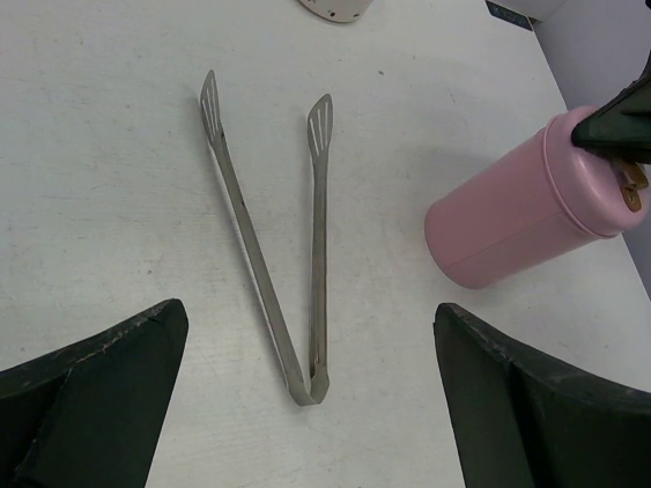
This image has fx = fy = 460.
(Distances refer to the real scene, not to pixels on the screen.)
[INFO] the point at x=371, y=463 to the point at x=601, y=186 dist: 0.272 m
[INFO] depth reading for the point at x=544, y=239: 0.387 m
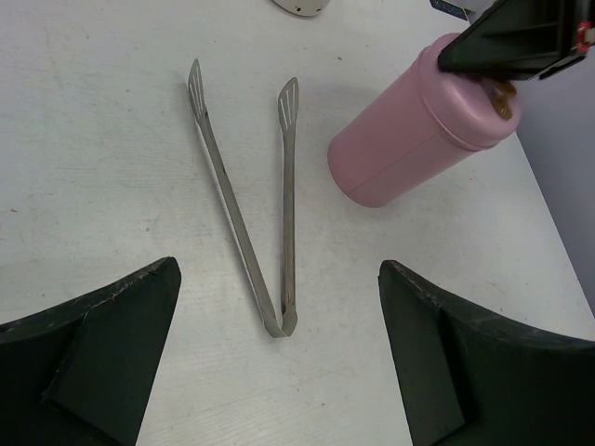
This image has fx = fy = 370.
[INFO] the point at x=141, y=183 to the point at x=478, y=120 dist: 0.285 m
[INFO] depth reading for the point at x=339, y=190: 0.423 m
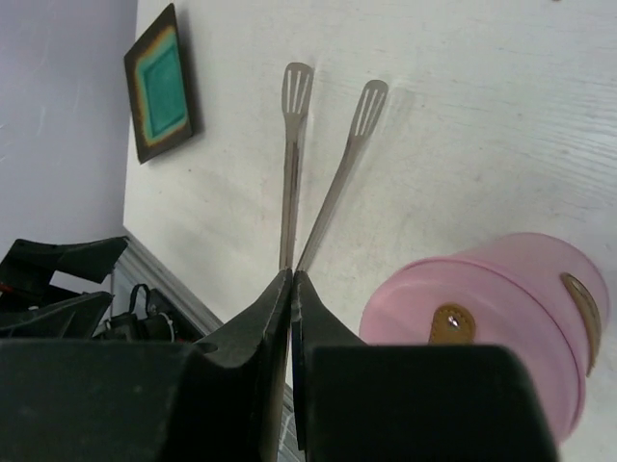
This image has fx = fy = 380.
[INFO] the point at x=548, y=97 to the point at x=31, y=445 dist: 0.342 m
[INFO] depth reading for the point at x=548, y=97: 0.279 m
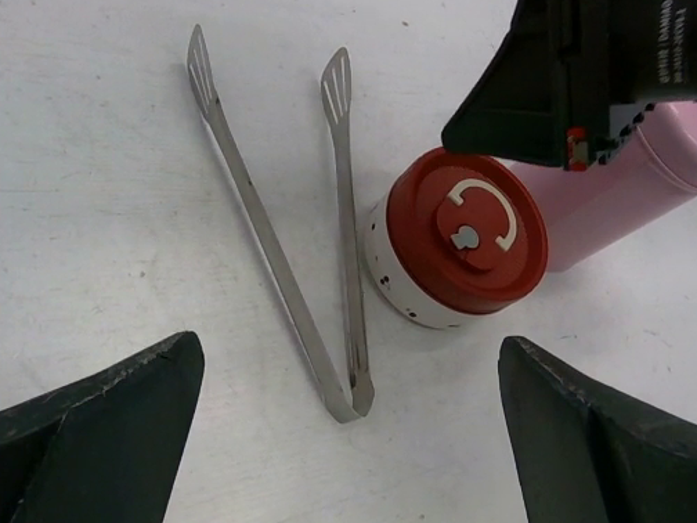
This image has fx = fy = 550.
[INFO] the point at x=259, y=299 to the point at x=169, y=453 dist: 0.211 m
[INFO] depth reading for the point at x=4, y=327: 0.272 m
